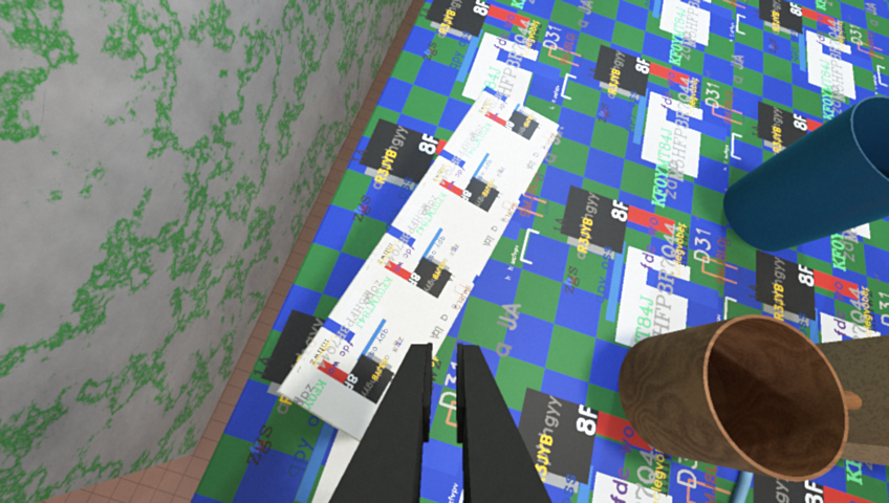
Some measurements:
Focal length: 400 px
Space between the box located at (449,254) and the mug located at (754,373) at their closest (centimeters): 11.8 cm
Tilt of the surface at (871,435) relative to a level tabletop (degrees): 90 deg
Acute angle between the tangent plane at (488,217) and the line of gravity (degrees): 90 deg
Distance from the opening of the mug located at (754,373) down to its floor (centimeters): 7.4 cm
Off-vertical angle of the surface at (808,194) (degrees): 1 deg
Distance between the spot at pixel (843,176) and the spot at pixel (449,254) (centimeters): 24.9 cm
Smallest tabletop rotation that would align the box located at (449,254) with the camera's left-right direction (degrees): 61 deg
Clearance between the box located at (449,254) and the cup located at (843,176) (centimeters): 17.2 cm
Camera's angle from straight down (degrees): 21 deg
